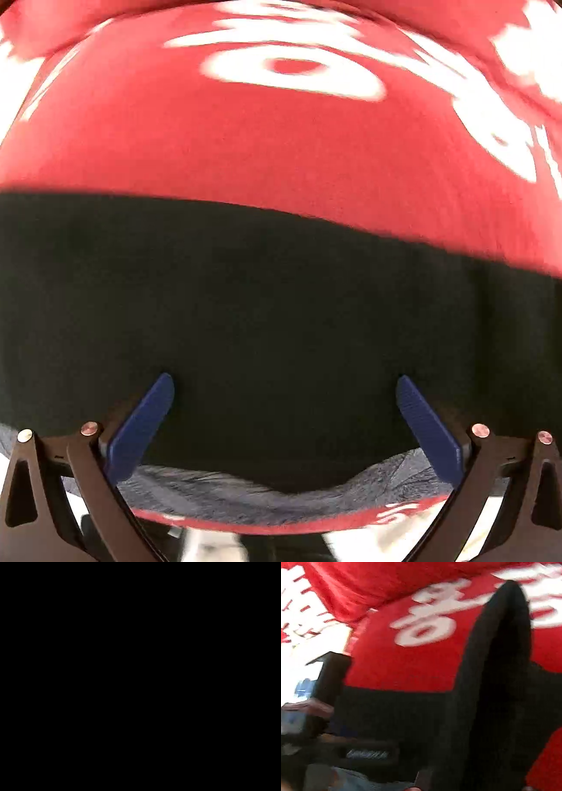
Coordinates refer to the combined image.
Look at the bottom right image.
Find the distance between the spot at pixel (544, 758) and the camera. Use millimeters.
I'd estimate 178 millimeters.
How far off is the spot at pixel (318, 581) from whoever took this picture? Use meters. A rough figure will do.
That's 0.60 meters.
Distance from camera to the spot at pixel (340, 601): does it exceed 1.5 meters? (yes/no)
no
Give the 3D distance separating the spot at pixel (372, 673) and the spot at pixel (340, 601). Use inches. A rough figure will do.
Straight line: 13 inches.
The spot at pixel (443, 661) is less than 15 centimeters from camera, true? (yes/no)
no
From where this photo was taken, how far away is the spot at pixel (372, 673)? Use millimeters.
Close to 426 millimeters.
